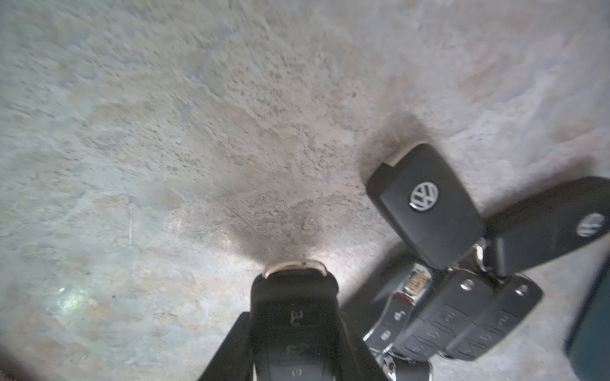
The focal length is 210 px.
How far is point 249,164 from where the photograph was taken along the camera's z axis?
9.5cm

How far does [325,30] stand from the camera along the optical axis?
3.16 inches

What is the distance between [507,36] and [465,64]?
0.018 m

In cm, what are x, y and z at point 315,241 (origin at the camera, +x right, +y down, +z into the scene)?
(1.0, 2.0, 11.2)

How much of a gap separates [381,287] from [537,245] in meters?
0.077

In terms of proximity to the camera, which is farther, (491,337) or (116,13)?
(491,337)

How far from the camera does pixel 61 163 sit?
8.9 centimetres

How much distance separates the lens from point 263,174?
3.83 inches

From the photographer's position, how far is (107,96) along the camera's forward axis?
0.269 feet

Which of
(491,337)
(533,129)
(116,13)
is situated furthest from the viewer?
(491,337)

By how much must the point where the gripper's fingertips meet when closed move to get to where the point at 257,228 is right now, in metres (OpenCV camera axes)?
(-0.019, -0.037, 0.011)

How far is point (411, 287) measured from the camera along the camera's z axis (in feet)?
0.366

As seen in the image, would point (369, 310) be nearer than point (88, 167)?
No

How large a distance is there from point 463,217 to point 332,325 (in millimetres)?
74

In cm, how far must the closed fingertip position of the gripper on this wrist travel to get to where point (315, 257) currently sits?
3.1

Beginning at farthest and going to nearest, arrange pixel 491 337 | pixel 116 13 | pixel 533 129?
pixel 491 337
pixel 533 129
pixel 116 13

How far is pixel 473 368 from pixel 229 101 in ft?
0.780

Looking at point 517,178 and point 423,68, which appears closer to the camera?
point 423,68

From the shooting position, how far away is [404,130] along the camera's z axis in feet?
0.315

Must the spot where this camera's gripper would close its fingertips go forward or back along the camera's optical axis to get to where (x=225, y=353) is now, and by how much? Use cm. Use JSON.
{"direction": "back", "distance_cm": 2.7}

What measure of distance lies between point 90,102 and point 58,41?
0.019m

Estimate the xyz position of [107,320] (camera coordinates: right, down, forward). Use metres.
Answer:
(-0.105, 0.062, 0.118)

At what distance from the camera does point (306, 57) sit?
8.3cm

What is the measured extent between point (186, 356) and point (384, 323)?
0.120 metres

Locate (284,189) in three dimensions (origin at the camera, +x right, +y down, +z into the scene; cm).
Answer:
(-0.6, -0.4, 10.1)

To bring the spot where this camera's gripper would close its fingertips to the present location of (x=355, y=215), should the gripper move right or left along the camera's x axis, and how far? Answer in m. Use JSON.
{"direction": "right", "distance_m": 0.030}

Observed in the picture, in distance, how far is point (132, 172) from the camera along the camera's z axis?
3.64 inches
